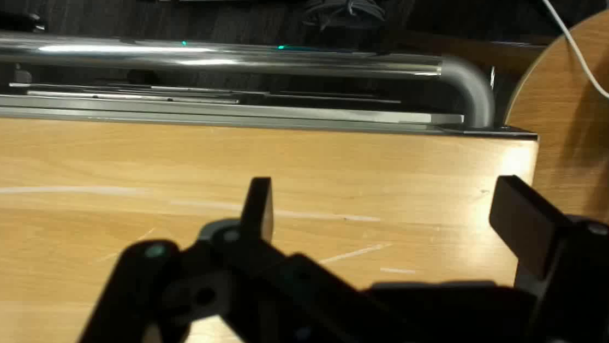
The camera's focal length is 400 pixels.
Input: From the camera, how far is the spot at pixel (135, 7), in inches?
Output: approximately 44.9 inches
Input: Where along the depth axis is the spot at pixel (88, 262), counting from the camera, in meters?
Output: approximately 0.358 meters
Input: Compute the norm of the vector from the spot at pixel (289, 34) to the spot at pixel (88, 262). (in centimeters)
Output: approximately 92.0 centimeters
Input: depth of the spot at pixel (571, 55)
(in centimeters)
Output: approximately 43.6 centimeters
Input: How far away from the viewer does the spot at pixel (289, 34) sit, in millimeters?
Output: approximately 1137 millimeters
